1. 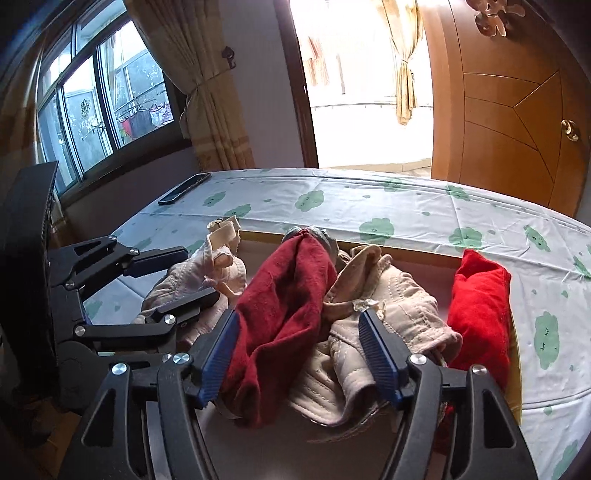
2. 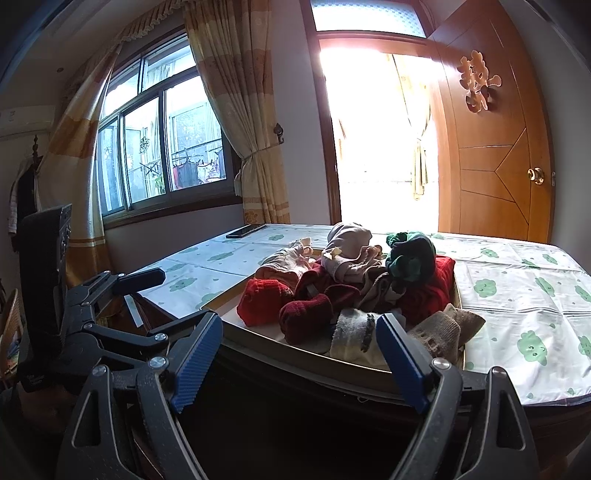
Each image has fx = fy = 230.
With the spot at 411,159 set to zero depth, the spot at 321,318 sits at -183.8 centimetres.
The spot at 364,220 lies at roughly 242.9 centimetres from the camera.
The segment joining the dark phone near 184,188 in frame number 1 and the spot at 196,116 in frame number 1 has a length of 60.2 centimetres.
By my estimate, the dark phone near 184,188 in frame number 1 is 48.1 centimetres from the camera.
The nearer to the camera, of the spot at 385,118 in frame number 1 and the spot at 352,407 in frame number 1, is the spot at 352,407 in frame number 1.
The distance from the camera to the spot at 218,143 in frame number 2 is 125.1 centimetres.
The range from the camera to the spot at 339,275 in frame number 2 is 27.1 centimetres.
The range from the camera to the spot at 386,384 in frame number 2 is 14.9 centimetres.
